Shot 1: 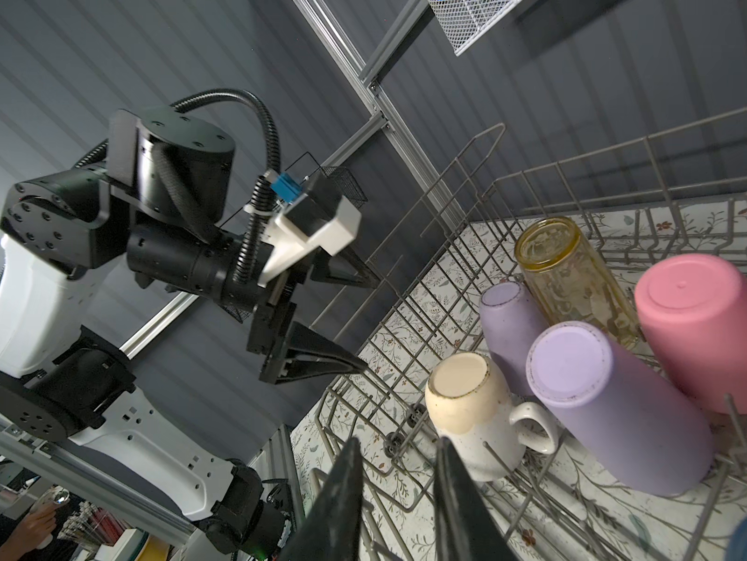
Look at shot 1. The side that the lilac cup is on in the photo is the right.
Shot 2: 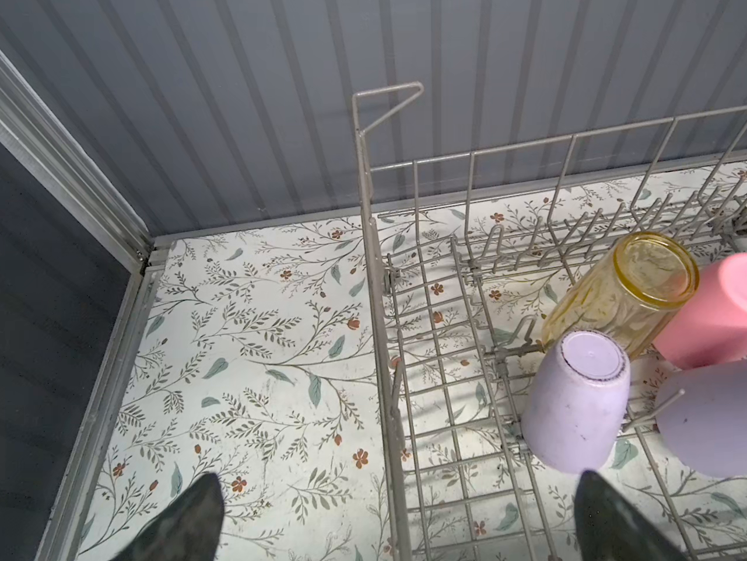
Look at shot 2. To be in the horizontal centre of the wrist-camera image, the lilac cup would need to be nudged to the left.
